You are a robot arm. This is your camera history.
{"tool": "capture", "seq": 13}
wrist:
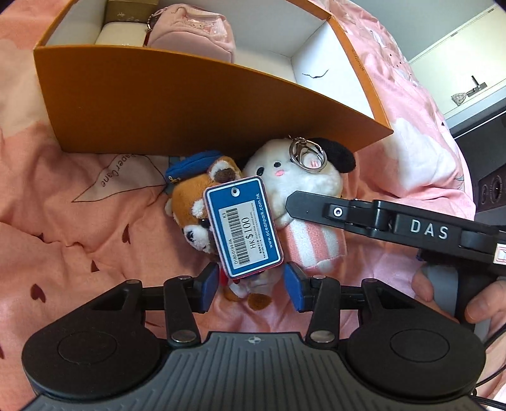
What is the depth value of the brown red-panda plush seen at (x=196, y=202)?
6.1 inches
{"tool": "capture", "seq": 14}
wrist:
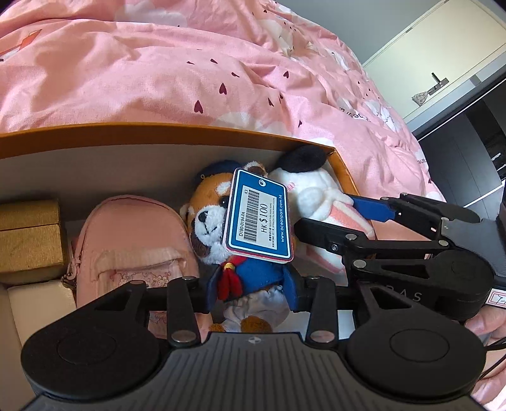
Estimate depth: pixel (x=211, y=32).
12.6 inches
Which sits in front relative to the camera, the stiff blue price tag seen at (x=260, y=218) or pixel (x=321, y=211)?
the stiff blue price tag seen at (x=260, y=218)
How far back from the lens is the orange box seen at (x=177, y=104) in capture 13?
5.4 inches
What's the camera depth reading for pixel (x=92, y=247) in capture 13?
6.0 inches
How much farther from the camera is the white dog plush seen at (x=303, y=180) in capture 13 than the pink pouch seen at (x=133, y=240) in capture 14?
1.3 inches
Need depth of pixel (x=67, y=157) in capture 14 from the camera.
3.5 inches
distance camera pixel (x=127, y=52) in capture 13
3.4 inches
